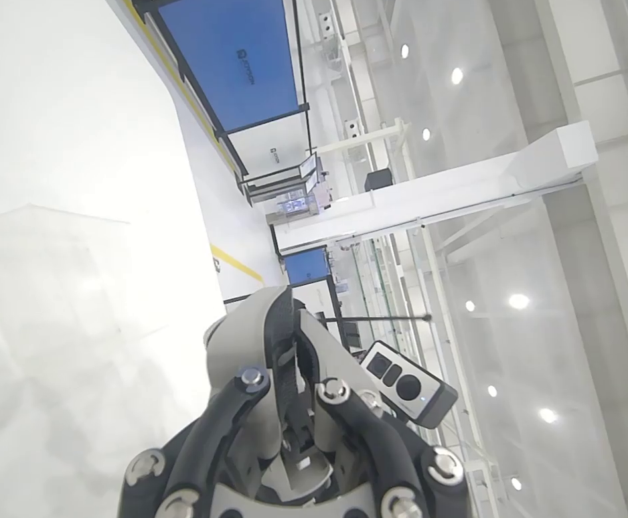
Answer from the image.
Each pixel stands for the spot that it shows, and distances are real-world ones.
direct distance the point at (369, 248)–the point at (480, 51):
2.73 metres
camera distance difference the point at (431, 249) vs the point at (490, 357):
0.75 metres
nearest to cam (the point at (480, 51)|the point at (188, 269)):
The point at (188, 269)
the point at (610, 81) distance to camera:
2.96 metres
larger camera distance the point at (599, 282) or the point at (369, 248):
The point at (369, 248)
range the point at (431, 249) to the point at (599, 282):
2.16 metres
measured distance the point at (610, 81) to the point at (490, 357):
3.21 metres
